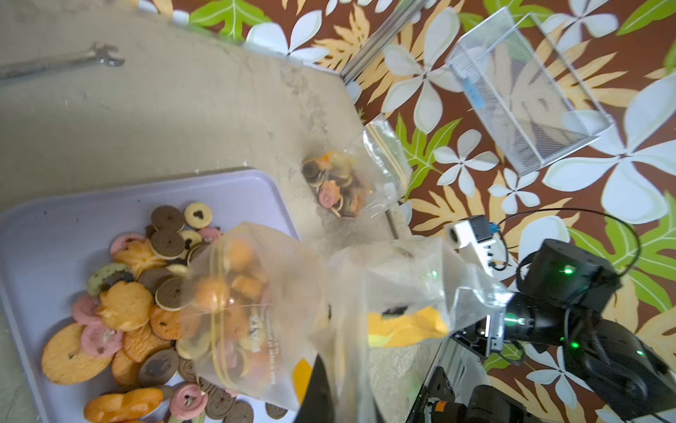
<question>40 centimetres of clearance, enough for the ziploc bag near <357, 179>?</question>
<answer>yes</answer>
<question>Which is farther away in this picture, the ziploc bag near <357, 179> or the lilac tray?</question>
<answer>the ziploc bag</answer>
